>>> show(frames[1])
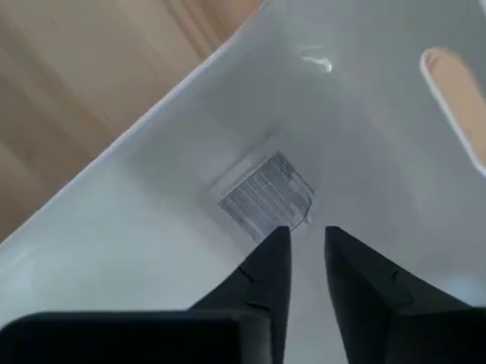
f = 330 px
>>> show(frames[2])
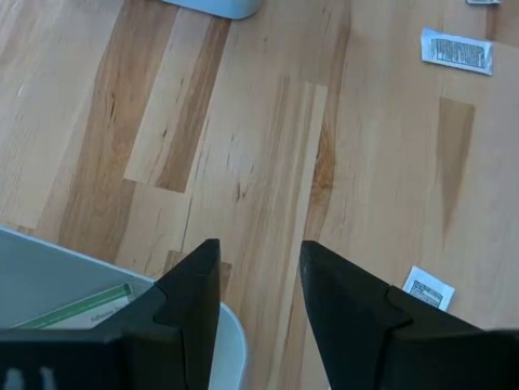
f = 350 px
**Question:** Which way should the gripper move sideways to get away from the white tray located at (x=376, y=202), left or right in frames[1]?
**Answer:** left

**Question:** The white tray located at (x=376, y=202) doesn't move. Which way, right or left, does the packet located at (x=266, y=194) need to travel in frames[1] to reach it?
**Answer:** right

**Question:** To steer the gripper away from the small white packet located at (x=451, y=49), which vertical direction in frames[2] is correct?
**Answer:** down

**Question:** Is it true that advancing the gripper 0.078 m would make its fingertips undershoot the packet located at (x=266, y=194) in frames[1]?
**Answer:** no

